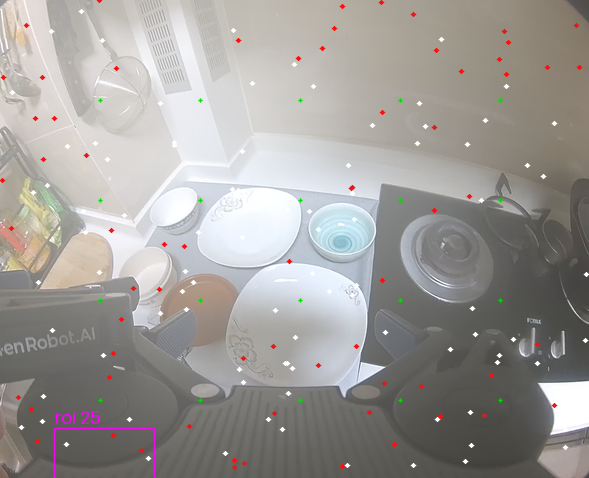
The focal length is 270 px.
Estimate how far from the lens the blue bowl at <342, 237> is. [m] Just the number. 0.521
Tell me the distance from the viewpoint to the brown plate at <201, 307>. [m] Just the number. 0.468
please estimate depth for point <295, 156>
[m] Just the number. 0.708
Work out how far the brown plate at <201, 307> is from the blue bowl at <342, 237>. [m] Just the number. 0.296
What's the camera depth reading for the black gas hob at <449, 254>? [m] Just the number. 0.430
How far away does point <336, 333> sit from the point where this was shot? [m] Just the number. 0.412
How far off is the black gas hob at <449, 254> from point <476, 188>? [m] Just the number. 0.283
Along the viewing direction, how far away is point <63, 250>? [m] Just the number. 0.611
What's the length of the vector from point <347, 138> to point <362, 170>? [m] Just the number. 0.092
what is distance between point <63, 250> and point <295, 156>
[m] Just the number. 0.737
